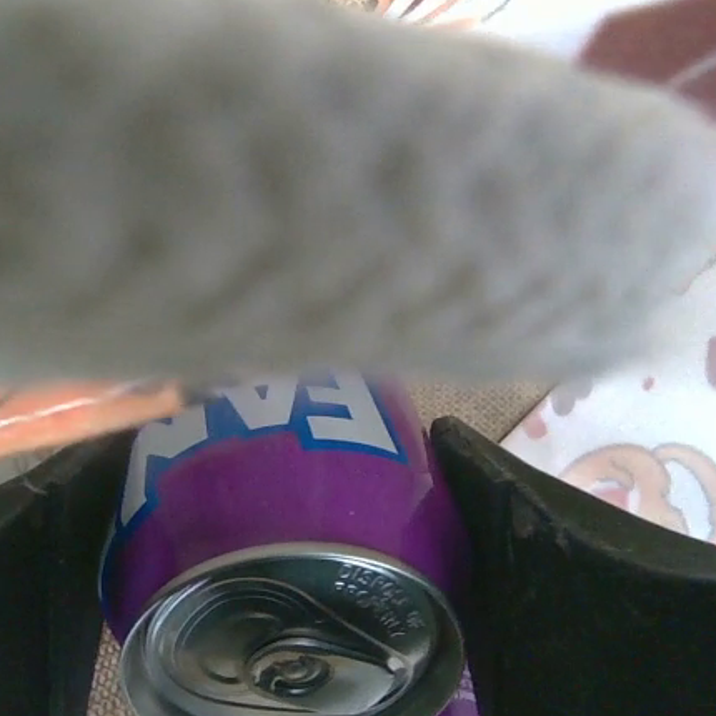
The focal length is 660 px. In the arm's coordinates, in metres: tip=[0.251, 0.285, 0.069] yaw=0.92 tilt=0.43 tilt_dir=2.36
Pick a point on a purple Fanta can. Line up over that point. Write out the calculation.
Purple Fanta can: at (283, 568)
Where the gripper would land: (280, 429)
Error right in the picture ~ -0.002 m
Error up in the picture ~ 0.015 m, after correcting for the viewing angle (in raw pixels, the point is below the landing spot)
Picture right, in the arm's axes = (cos(yaw), sin(yaw)) = (cos(0.92), sin(0.92)) = (0.606, 0.796)
Picture up, in the arm's axes = (-sin(yaw), cos(yaw)) = (-0.796, 0.606)
Move = error right * picture right + error up * picture up = -0.002 * (0.606, 0.796) + 0.015 * (-0.796, 0.606) = (-0.013, 0.007) m
Goal = tip + move = (0.251, 0.285) + (-0.013, 0.007) = (0.238, 0.292) m
Distance to move = sqrt((-0.013)**2 + 0.007**2) = 0.015 m
Already lined up (within 0.02 m)? 0.015 < 0.02, so yes
